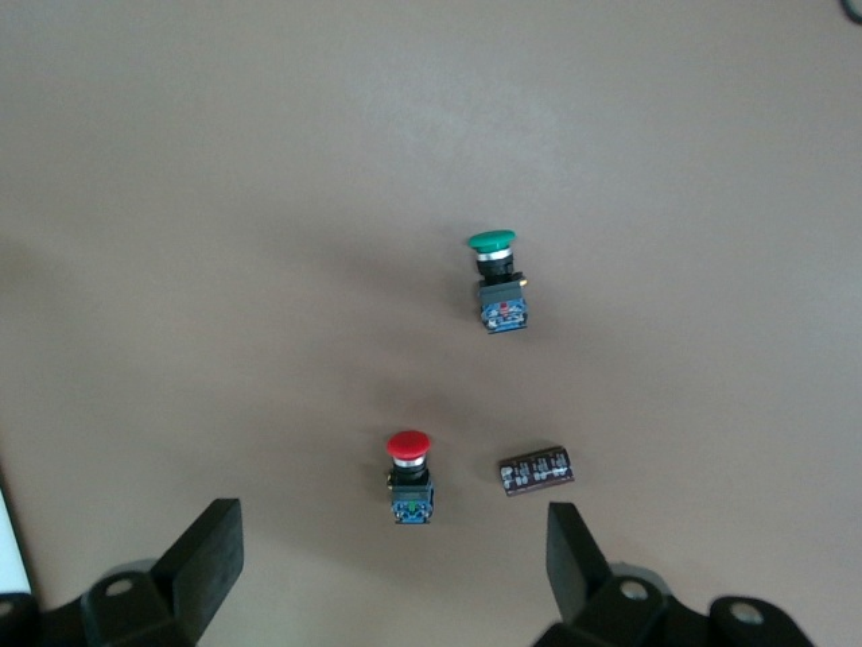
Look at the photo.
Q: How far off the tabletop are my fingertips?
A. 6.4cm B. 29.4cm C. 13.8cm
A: B. 29.4cm
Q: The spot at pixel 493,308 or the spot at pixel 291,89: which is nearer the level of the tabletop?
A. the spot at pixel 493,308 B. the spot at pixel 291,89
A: B. the spot at pixel 291,89
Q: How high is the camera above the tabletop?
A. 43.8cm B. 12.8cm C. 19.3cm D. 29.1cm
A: A. 43.8cm
